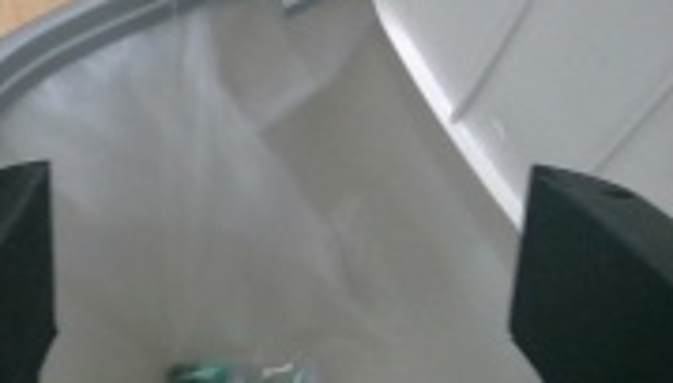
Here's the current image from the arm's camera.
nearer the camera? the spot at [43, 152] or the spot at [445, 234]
the spot at [43, 152]
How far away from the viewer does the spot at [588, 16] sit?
6.4 in
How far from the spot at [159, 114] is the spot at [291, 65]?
1.5 in
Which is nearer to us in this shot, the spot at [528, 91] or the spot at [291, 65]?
the spot at [528, 91]
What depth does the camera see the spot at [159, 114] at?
8.1 in
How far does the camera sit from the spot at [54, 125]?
7.4 in
